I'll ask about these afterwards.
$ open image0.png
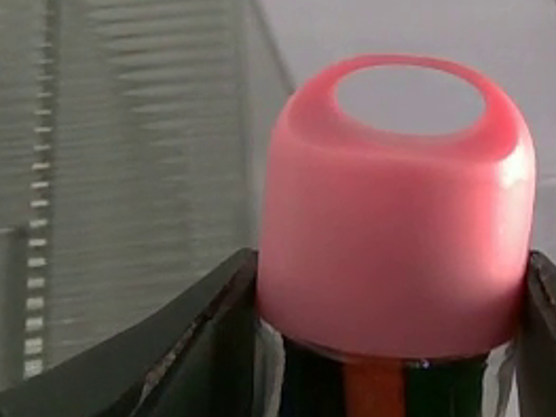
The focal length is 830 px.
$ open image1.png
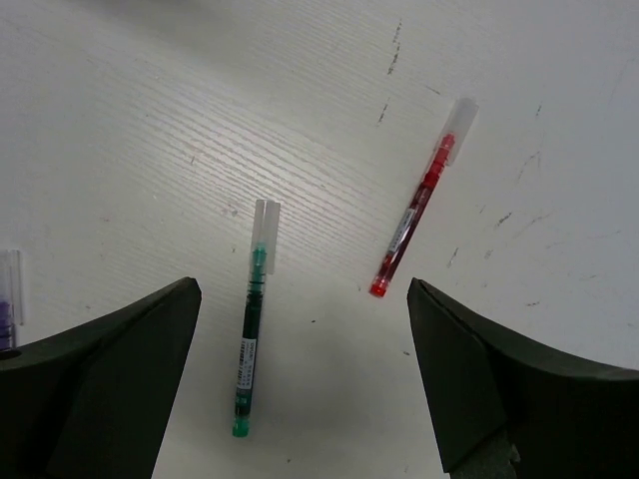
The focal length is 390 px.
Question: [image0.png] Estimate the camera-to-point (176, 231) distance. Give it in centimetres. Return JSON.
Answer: {"answer_cm": 20.5}

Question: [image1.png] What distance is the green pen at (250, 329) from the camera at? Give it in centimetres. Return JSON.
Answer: {"answer_cm": 23.5}

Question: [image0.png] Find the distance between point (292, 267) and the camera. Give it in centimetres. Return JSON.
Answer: {"answer_cm": 11.5}

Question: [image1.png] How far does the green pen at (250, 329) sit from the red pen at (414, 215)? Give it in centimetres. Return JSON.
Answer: {"answer_cm": 12.5}

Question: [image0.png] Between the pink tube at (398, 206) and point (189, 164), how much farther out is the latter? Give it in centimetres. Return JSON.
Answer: {"answer_cm": 10.3}

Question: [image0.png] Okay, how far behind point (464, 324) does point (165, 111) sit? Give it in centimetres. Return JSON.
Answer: {"answer_cm": 10.6}

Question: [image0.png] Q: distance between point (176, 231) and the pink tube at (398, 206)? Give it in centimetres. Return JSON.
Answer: {"answer_cm": 10.5}

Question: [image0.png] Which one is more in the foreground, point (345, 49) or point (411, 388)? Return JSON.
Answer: {"answer": "point (411, 388)"}

